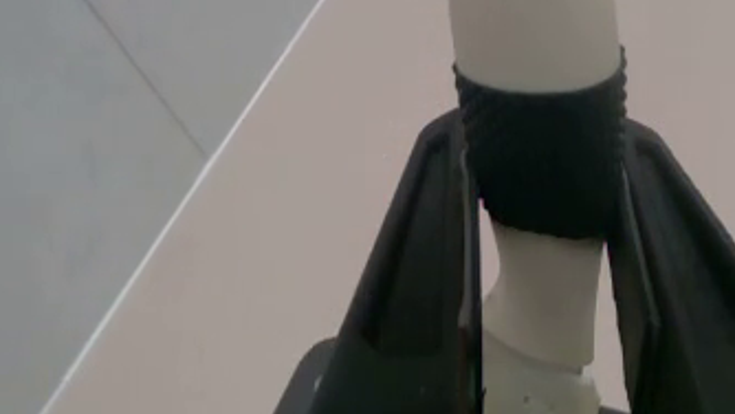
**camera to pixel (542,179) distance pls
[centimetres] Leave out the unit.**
9.0

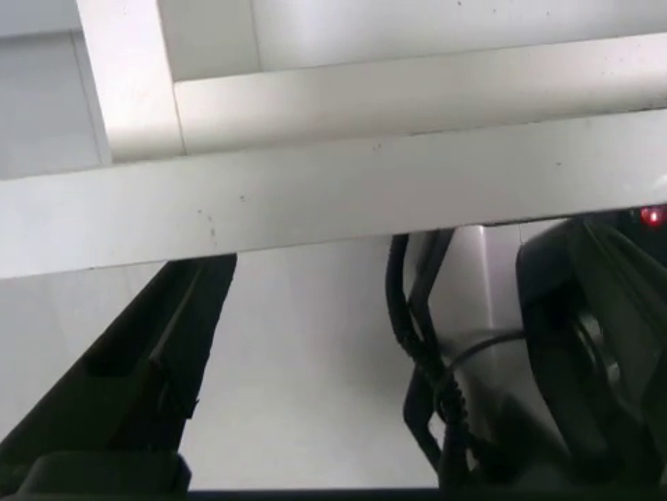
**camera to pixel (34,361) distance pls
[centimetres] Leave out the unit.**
69.2

